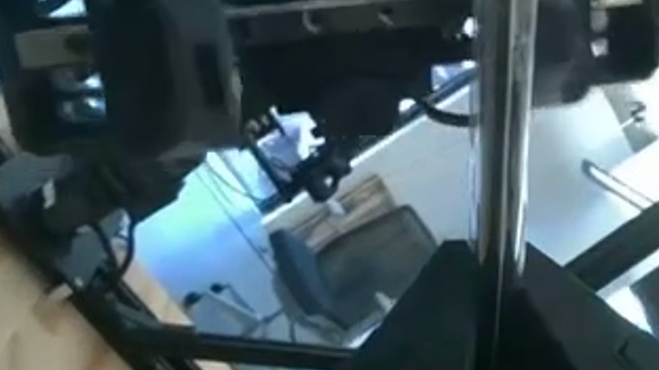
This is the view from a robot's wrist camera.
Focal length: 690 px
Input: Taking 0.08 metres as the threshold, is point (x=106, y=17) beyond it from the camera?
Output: yes
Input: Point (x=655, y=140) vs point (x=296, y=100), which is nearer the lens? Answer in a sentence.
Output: That's point (x=296, y=100).
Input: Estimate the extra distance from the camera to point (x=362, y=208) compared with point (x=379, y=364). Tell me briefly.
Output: Roughly 3.72 metres farther from the camera.
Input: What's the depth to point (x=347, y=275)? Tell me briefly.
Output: 3.53 metres.
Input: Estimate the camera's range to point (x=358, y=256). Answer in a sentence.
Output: Its depth is about 3.58 metres.
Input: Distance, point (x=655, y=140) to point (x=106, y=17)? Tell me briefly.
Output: Looks like 4.95 metres.
